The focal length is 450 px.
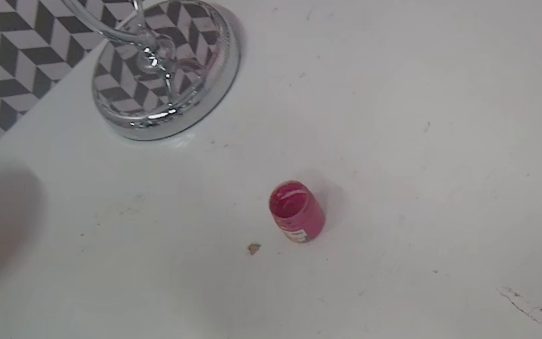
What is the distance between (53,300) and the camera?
0.399 meters

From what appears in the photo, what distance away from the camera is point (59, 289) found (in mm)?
403

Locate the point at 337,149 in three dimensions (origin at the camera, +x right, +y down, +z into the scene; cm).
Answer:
(5.8, -1.4, 37.7)

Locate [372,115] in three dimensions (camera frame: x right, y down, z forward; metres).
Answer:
(0.088, -0.041, 0.385)

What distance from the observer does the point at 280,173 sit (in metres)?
0.385

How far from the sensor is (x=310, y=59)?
449 mm

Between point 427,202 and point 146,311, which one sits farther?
point 146,311

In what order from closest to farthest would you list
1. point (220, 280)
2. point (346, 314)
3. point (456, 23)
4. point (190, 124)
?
1. point (346, 314)
2. point (220, 280)
3. point (456, 23)
4. point (190, 124)

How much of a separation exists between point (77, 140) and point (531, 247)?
43.0 centimetres

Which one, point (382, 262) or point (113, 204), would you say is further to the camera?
point (113, 204)

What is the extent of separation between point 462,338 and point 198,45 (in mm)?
356

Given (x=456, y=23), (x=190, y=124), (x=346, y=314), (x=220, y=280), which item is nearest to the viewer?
(x=346, y=314)

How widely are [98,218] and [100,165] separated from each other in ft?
0.190

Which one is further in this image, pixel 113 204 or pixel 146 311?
pixel 113 204

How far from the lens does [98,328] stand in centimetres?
36.6

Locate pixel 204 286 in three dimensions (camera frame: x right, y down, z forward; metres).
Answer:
(-0.050, 0.086, 0.350)

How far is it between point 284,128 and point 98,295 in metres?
0.203

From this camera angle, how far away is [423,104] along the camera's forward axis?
371 mm

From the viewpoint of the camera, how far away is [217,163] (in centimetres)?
41.7

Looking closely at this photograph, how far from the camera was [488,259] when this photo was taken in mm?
278

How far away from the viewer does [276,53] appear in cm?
46.9

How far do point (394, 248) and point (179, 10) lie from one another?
33.9 cm

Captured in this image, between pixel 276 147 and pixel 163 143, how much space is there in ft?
0.379
